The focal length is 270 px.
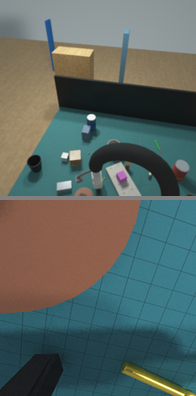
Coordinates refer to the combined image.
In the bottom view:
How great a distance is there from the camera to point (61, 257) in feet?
0.305

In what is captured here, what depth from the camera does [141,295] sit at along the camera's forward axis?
0.100 meters

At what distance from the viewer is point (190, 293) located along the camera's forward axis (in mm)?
95

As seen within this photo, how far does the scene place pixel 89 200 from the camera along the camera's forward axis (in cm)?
8.1

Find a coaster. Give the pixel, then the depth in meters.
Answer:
(5, 214), 0.089 meters

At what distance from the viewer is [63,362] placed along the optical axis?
128 mm
